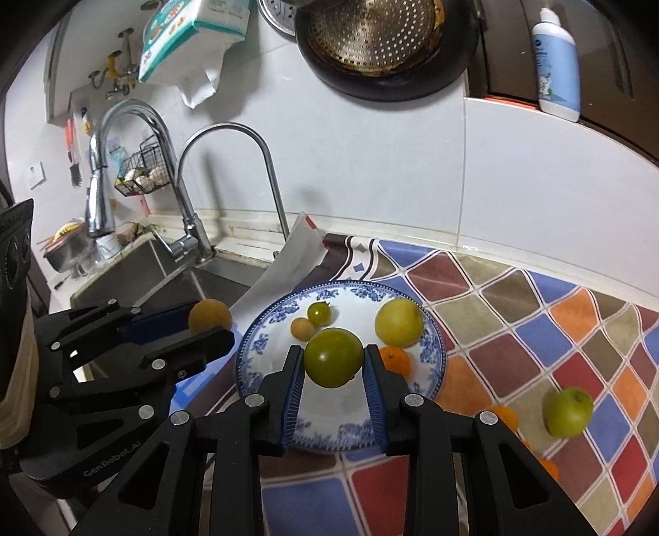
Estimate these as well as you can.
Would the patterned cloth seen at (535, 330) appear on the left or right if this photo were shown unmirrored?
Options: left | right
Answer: right
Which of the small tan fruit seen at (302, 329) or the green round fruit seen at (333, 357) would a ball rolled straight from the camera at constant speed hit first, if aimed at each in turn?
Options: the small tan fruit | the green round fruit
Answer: the green round fruit
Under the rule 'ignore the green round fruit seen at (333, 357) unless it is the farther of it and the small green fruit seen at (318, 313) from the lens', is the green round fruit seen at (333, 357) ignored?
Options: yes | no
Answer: yes
